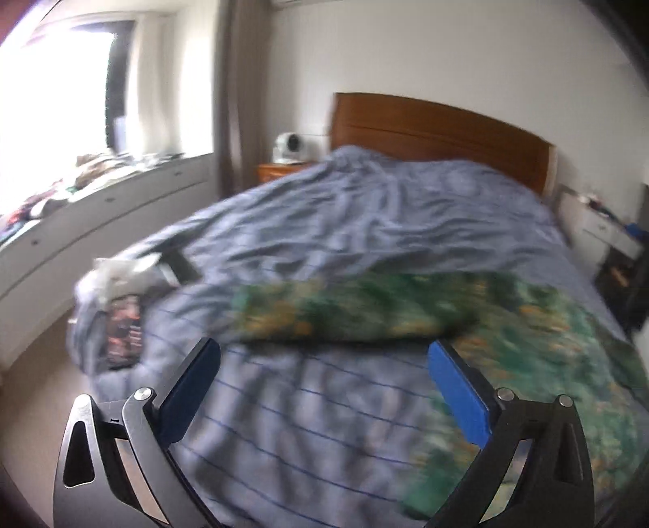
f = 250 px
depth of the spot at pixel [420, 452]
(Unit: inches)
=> 9.3
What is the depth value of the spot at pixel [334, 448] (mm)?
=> 246
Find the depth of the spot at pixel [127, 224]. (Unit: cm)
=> 143.9
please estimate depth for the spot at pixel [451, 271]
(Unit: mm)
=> 586
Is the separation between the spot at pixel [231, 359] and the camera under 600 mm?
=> Yes
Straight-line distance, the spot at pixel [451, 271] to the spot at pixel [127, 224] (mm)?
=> 2008
